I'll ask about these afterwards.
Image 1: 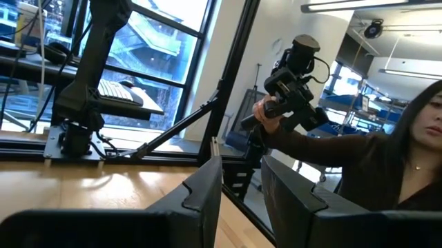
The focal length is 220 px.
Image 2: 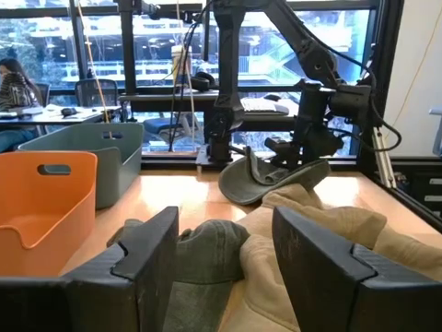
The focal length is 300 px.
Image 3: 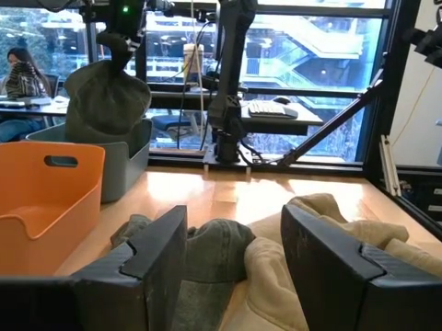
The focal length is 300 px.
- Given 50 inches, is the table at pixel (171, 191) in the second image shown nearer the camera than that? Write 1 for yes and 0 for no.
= 1
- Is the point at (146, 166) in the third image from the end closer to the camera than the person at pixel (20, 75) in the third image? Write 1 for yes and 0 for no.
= 1
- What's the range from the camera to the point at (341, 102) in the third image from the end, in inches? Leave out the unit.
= 127.7
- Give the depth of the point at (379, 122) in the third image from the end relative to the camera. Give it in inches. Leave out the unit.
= 131.9
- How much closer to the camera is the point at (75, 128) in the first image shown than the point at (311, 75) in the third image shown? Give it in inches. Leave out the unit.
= 105.6
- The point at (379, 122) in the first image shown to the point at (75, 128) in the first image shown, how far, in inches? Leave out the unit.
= 154.2
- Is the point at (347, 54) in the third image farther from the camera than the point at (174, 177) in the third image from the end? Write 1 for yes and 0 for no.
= 1
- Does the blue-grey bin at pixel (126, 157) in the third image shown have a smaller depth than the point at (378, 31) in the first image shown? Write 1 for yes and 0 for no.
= 1
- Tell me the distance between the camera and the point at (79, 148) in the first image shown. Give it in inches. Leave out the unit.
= 21.0
